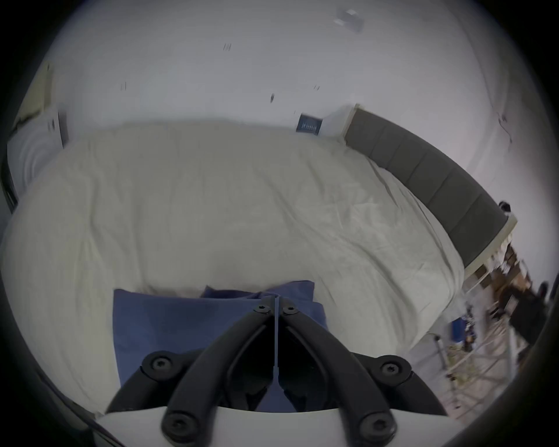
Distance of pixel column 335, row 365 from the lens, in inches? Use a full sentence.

The range from the camera to pixel column 335, row 365 is 1.7 inches.

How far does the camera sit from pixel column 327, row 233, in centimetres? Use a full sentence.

In this image, the depth of pixel column 327, row 233 is roughly 34.6 centimetres.

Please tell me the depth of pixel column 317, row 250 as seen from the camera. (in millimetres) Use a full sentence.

Pixel column 317, row 250 is at a depth of 309 millimetres.

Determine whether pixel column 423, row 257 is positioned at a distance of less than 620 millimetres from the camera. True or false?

true

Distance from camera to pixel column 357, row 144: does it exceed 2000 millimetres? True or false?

false

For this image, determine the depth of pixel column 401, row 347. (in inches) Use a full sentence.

Pixel column 401, row 347 has a depth from the camera of 7.7 inches.

